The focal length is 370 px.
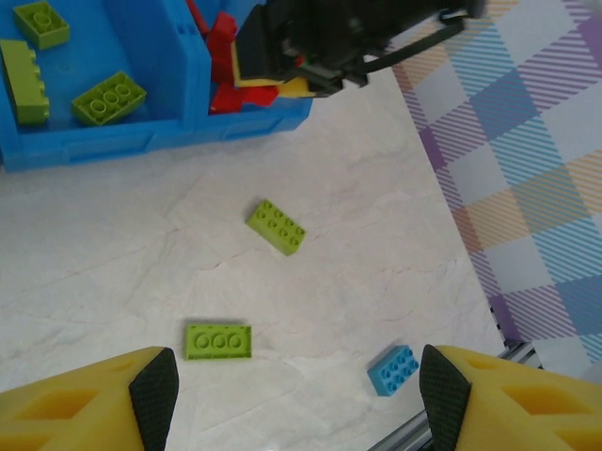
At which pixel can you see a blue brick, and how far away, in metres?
[394, 369], 0.430 metres

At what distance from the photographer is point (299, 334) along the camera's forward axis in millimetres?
403

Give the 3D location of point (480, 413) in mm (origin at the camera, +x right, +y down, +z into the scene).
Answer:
(33, 33, 65)

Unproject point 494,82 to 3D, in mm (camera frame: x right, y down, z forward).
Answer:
(341, -248, 627)

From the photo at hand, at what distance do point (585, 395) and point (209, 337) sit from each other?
1.023ft

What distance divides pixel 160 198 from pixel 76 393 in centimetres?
32.3

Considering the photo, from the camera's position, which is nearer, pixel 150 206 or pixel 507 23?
pixel 150 206

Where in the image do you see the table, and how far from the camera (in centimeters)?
[395, 216], 55.9 centimeters

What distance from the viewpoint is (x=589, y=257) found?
55.9 centimetres

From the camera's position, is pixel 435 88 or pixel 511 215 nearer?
pixel 511 215

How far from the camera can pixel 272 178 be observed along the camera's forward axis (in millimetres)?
457

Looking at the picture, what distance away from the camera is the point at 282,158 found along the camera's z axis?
0.48 meters

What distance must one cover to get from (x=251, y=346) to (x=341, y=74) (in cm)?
26.7

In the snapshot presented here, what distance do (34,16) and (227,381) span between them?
38.4 cm

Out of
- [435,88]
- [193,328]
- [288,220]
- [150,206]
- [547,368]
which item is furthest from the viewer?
[435,88]

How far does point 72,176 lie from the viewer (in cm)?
33.3

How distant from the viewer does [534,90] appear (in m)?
0.58

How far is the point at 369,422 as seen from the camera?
0.41m

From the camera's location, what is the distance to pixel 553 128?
56.9 cm
